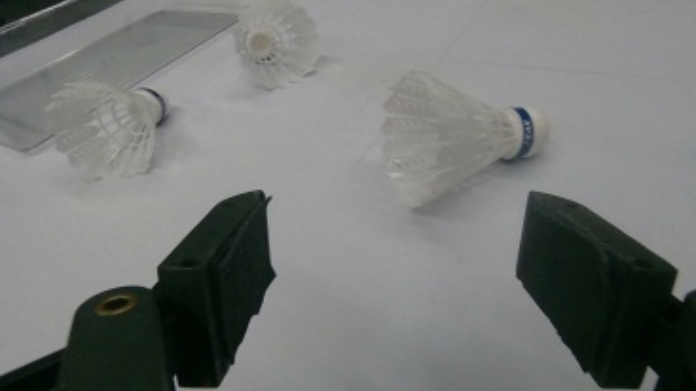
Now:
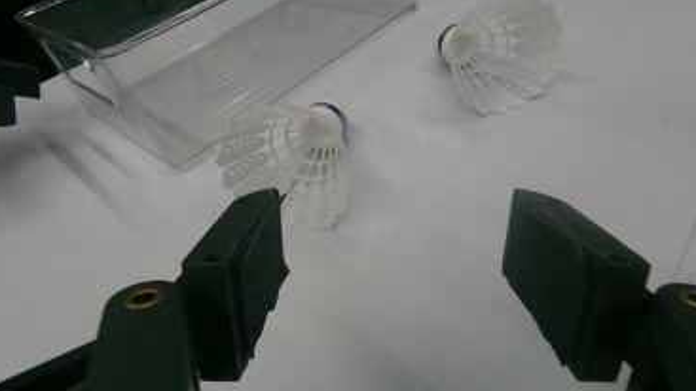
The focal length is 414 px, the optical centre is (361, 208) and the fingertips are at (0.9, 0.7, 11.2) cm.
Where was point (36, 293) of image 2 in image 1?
out of view
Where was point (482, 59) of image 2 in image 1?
[277, 52]
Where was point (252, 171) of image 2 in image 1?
[83, 140]
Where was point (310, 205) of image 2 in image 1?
[134, 161]
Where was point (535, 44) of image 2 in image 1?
[305, 37]
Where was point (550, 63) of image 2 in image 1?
[316, 49]
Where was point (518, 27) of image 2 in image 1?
[292, 25]
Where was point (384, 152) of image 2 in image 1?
[196, 121]
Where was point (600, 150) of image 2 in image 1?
[340, 102]
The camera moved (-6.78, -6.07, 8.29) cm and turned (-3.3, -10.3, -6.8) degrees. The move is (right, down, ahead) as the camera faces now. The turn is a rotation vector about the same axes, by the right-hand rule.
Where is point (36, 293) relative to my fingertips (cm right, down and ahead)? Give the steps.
In image 1: out of view, so can't triangulate
Estimated depth ≈ 20.2 cm
Right of the camera ≈ -16.0 cm
Down from the camera ≈ 4.2 cm
From the fingertips = (right, down, depth) − fingertips = (-16.0, 4.2, 20.2) − (0.9, 0.7, 11.2) = (-16.9, 3.5, 9.0) cm
Would the fingertips close on that exact spot? no
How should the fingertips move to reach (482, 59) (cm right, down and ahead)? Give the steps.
In image 1: (277, 52)
Lens distortion: small
Corrected for the turn = (277, 52) rotated by (3.3, 10.3, 6.8) degrees = (372, 22)
Shift in x = 372 − 482 = -110 px
Pixels from centre = 372 − 361 = 11 px
Depth = (focal length × move right − pixels from centre × move ahead) / shift = (414 × (-6.78) − 11 × 8.29) / (-110) = (-2806.92 − 91.19) / (-110) = -2898.11 / (-110) = 26.3 cm
Right of the camera = (x − centre x) × depth / focal length = (482 − 361) × 26.3 / 414 = 7.7 cm
Down from the camera = (y − centre y) × depth / focal length = (59 − 208) × 26.3 / 414 = -9.5 cm
From the fingertips = (right, down, depth) − fingertips = (7.7, -9.5, 26.3) − (0.9, 0.7, 11.2) = (6.8, -10.2, 15.1) cm
Would the fingertips close on that exact spot? no
